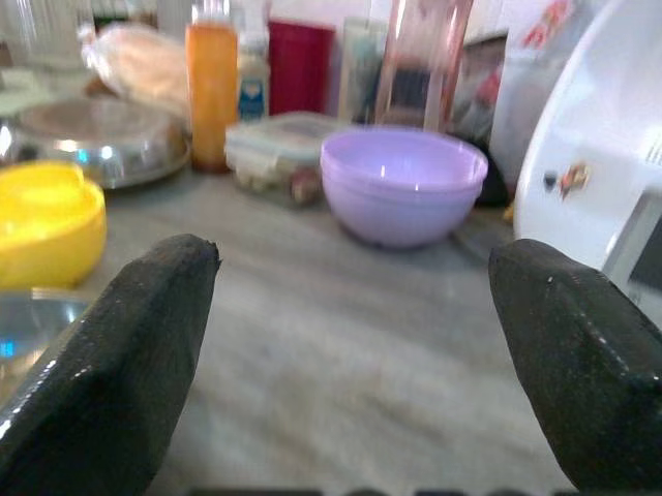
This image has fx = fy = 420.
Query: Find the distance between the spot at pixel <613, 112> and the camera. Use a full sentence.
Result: Measured from the camera, the spot at pixel <613, 112> is 31.3 cm away.
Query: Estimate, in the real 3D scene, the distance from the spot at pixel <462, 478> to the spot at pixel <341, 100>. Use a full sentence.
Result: The straight-line distance between the spot at pixel <462, 478> and the spot at pixel <341, 100> is 56.4 cm.
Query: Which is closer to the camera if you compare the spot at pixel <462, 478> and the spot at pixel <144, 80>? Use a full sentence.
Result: When the spot at pixel <462, 478> and the spot at pixel <144, 80> are compared by distance to the camera, the closer is the spot at pixel <462, 478>.
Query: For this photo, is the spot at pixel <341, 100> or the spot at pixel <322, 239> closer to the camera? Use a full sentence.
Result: Measured from the camera, the closer of the spot at pixel <341, 100> and the spot at pixel <322, 239> is the spot at pixel <322, 239>.
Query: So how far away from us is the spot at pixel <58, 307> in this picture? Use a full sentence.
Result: The spot at pixel <58, 307> is at a depth of 21.9 cm.
